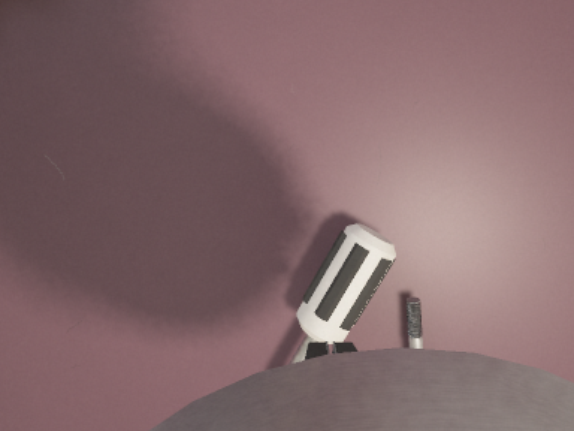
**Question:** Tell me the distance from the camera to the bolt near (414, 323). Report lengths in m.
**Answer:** That's 0.162m.

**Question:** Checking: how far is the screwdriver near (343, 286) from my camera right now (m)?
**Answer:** The depth is 0.145m.

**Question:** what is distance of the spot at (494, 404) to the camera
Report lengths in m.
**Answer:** The camera is 0.030m from the spot at (494, 404).

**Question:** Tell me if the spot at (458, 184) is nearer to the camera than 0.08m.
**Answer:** No.

